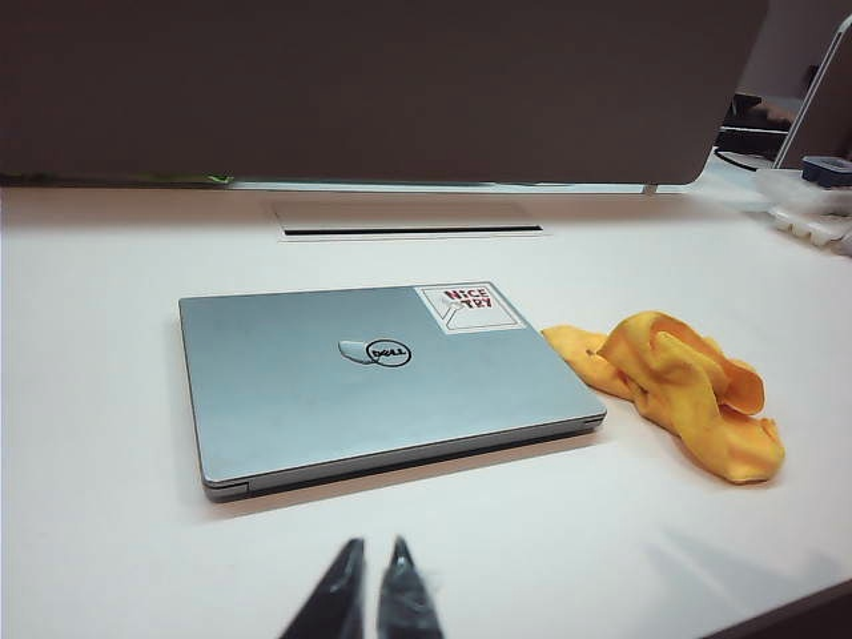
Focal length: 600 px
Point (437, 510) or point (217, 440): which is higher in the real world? Point (217, 440)
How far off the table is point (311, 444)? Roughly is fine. 2 centimeters
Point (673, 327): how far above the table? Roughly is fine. 6 centimeters
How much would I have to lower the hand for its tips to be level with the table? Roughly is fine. 25 centimeters
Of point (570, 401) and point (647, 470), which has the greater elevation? Point (570, 401)
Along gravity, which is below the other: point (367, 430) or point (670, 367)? Point (367, 430)
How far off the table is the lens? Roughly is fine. 33 centimeters
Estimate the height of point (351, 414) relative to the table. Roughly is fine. 2 centimeters
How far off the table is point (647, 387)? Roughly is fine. 2 centimeters
